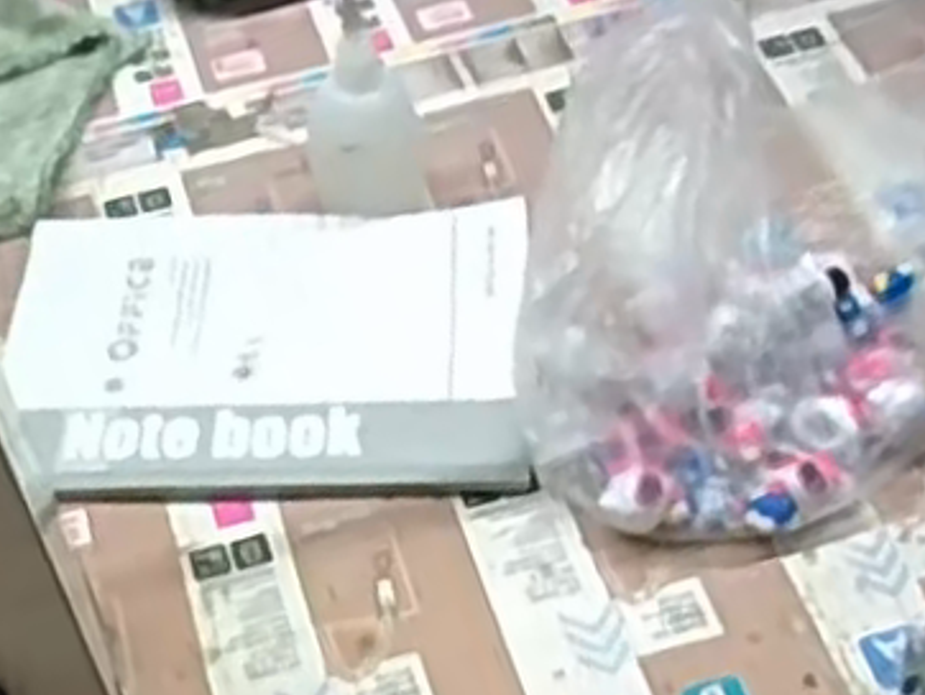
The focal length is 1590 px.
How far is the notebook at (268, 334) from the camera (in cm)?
59.7
